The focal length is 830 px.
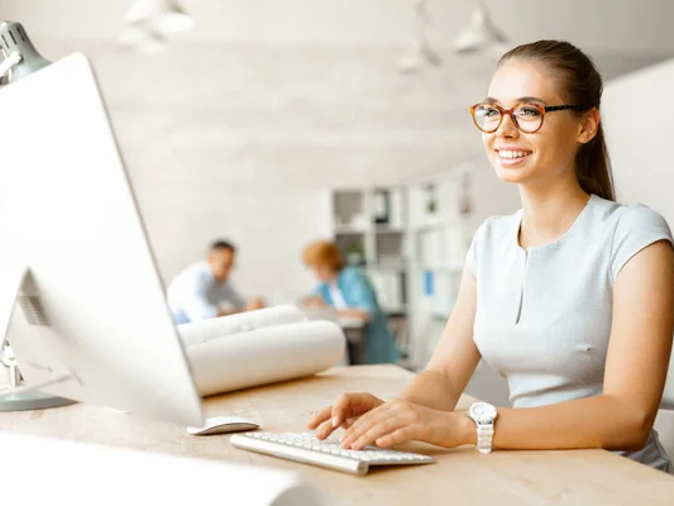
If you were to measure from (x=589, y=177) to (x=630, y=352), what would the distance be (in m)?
0.42

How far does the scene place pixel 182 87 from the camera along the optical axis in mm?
9390

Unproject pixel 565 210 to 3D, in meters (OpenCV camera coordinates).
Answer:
(0.40, -0.07, 1.45)

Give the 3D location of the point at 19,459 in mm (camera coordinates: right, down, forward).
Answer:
(-286, 186, 754)

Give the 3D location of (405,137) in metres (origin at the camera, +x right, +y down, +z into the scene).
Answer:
(0.82, -1.38, 9.96)

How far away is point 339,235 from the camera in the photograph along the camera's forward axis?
32.4 feet

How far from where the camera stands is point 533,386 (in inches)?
57.2

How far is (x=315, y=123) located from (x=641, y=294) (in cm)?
862

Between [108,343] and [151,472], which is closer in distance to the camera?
[151,472]

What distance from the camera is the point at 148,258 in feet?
2.64

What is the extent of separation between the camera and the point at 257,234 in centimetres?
981

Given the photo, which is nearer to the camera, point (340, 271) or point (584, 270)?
point (584, 270)

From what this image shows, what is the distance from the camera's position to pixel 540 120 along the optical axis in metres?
1.39

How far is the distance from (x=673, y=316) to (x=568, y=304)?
168 mm

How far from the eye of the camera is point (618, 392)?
1.21 metres

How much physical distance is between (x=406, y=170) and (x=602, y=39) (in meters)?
2.86

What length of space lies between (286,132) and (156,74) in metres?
1.58

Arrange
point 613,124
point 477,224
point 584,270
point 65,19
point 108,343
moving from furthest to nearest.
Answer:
point 65,19 → point 477,224 → point 613,124 → point 584,270 → point 108,343

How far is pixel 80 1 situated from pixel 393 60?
3538 millimetres

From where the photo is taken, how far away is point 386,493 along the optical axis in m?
0.91

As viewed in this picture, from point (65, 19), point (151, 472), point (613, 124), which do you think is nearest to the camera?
point (151, 472)

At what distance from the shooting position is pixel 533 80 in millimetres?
1411

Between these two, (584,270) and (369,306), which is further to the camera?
(369,306)
